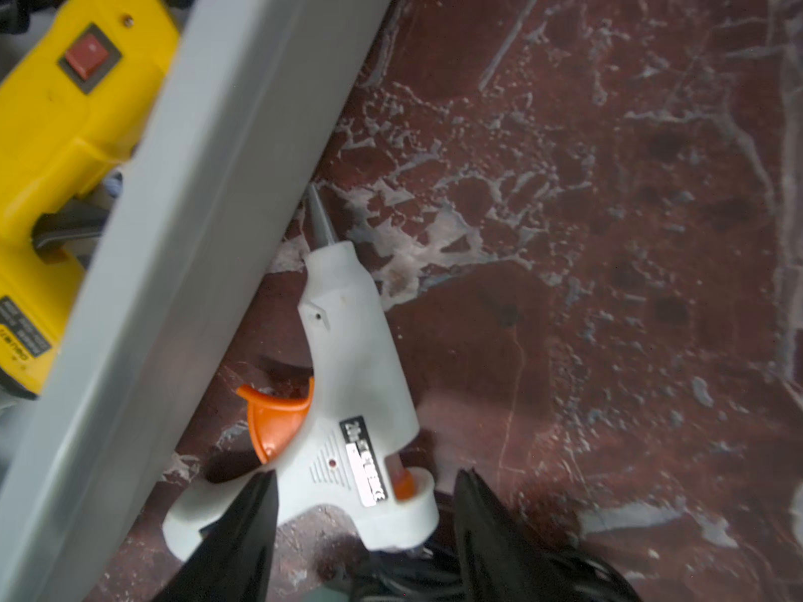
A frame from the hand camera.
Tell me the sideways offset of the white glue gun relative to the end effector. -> Roughly 0.5 inches to the left.
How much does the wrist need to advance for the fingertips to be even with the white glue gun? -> About 1.0 inches along the axis.
